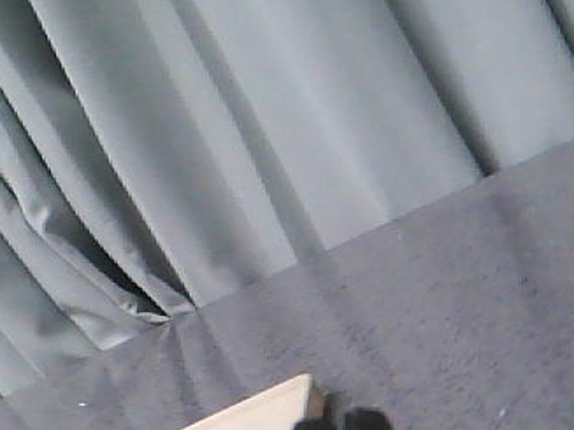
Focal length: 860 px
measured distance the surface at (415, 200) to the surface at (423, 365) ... 12.9 inches
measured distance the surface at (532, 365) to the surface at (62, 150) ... 20.2 inches
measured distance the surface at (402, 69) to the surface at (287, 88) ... 4.2 inches
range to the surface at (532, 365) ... 14.9 inches
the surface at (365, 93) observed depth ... 28.7 inches
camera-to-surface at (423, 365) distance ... 17.3 inches
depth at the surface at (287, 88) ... 30.3 inches
